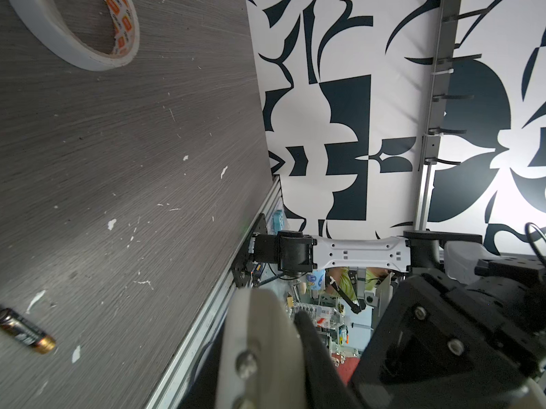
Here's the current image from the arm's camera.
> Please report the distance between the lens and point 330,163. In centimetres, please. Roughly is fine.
approximately 73 centimetres
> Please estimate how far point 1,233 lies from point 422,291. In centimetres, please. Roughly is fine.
approximately 28 centimetres
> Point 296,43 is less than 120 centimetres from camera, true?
yes
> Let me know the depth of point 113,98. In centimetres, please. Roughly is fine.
approximately 22 centimetres
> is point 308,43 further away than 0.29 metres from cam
yes
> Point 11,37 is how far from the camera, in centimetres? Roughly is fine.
approximately 15 centimetres
